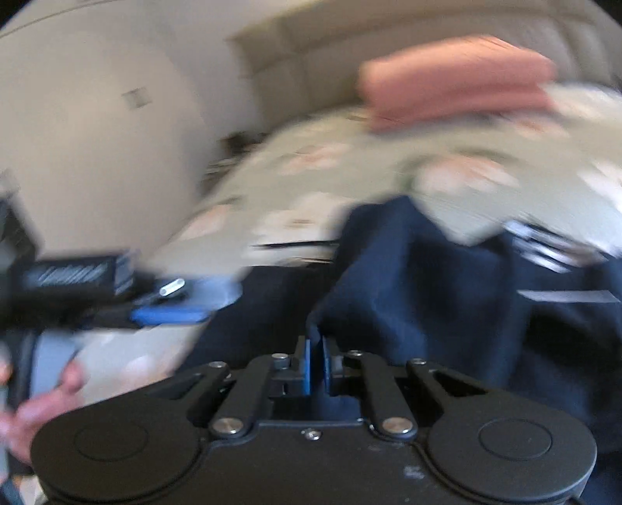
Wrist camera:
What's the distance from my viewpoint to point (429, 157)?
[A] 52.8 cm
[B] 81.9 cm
A
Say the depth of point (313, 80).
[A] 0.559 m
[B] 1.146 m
B
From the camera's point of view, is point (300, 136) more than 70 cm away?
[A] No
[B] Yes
B
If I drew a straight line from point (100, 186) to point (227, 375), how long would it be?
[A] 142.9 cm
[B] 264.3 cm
A
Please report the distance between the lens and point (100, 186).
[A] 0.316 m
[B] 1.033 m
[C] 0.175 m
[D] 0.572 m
B
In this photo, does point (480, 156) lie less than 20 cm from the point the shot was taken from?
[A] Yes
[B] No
B
